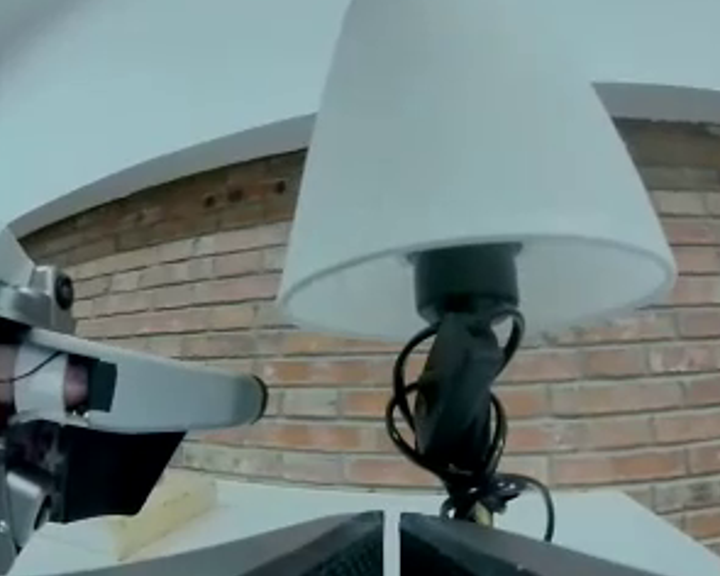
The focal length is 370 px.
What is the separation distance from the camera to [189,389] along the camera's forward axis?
144 mm

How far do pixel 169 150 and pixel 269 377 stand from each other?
54.7 centimetres

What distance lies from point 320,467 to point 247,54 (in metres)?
0.90

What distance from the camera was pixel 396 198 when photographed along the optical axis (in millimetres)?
89

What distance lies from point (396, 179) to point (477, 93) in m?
0.04

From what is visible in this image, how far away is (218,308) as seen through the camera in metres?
0.78

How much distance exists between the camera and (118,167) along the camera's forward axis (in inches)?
32.65

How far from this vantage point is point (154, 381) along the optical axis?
135 millimetres

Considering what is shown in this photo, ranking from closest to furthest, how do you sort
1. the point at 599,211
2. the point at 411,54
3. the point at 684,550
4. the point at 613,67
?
1. the point at 599,211
2. the point at 411,54
3. the point at 684,550
4. the point at 613,67

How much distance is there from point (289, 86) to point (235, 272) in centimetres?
39.9

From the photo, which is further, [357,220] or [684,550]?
[684,550]

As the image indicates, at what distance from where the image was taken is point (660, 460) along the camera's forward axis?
1.502 ft

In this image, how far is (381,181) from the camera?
95 millimetres

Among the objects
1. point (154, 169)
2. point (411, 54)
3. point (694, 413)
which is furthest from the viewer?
point (154, 169)

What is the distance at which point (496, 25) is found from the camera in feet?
0.37

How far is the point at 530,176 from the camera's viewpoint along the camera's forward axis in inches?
3.28

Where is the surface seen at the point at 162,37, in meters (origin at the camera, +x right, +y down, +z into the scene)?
(-0.592, -0.753, 0.960)

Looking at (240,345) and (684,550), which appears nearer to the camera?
(684,550)

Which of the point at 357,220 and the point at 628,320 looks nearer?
the point at 357,220

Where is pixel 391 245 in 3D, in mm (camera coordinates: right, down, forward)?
(7, -10, 84)

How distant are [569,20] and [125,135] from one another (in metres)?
1.03

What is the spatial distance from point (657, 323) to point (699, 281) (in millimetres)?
124

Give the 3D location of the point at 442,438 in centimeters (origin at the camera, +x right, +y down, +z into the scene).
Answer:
(2.8, 5.1, 11.6)
